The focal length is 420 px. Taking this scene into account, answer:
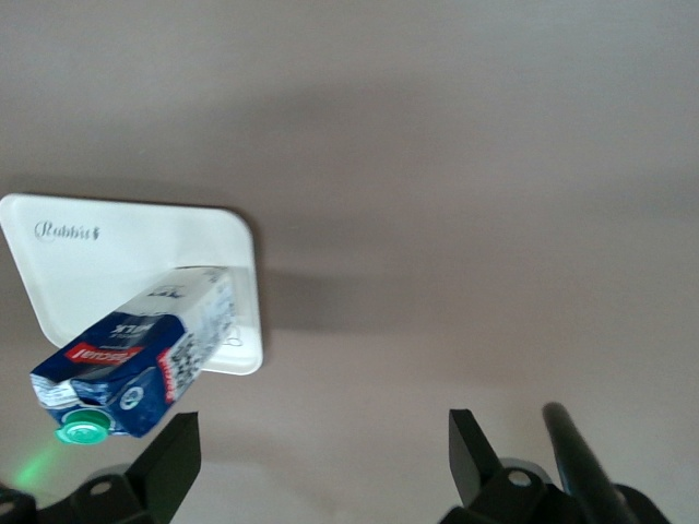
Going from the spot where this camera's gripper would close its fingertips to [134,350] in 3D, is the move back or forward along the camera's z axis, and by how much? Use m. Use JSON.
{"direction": "forward", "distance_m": 0.164}

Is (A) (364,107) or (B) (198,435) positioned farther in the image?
(A) (364,107)

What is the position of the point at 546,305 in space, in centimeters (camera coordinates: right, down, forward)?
(20.0, 4.3, 43.2)

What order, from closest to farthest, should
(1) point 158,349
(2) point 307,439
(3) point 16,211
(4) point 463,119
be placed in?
(1) point 158,349 → (4) point 463,119 → (3) point 16,211 → (2) point 307,439

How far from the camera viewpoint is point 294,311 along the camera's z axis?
48.8 cm

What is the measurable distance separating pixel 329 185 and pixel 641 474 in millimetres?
515

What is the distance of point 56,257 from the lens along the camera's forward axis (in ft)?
1.64

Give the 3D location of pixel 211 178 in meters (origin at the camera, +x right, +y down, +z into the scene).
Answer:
(-0.143, -0.087, 0.429)

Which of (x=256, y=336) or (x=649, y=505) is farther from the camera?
(x=256, y=336)

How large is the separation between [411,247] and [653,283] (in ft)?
0.77

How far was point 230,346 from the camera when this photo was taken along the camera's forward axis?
520 mm

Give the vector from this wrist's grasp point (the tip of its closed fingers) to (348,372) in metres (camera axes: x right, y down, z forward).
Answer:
(0.007, 0.074, 0.353)

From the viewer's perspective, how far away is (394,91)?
365 mm

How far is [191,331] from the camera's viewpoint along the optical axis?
0.39 metres

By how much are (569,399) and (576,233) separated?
207 mm

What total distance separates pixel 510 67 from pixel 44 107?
0.45 meters

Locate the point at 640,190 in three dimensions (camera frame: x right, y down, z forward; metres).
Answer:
(0.253, -0.064, 0.368)

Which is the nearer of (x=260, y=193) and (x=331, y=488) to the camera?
(x=260, y=193)

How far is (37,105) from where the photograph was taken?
42.3 centimetres

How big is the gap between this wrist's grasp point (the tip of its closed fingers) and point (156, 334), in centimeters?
23.7

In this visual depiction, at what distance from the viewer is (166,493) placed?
0.12m

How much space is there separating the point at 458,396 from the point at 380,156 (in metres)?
0.30

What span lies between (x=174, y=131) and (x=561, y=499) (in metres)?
0.43

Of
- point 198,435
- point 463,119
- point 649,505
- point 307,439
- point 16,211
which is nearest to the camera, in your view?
point 649,505

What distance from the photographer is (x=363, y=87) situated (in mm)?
368

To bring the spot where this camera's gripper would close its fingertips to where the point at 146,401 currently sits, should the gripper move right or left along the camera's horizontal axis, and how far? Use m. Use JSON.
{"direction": "left", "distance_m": 0.149}

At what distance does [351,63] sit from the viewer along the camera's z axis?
1.183ft
